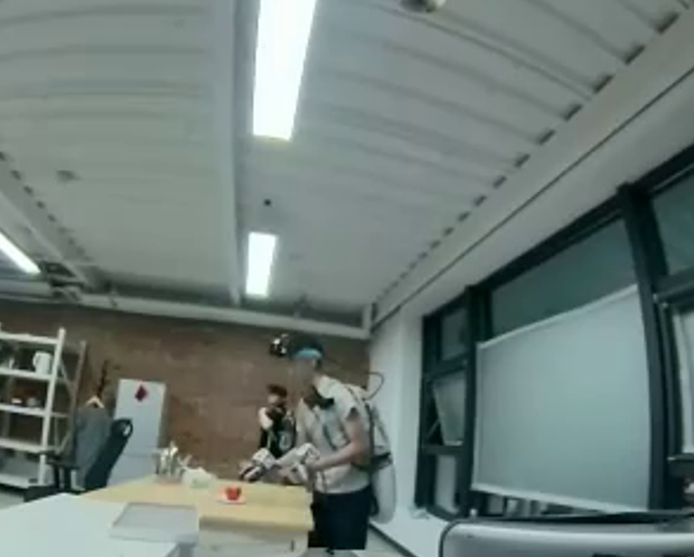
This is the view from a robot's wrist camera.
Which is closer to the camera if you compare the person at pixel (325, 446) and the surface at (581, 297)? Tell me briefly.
Should be the person at pixel (325, 446).
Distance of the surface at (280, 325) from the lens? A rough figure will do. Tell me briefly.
4.5 meters or so.
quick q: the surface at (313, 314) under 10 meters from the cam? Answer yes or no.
yes
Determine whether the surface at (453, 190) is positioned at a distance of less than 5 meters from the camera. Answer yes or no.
yes
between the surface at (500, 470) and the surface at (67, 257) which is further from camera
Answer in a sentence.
The surface at (67, 257) is more distant.
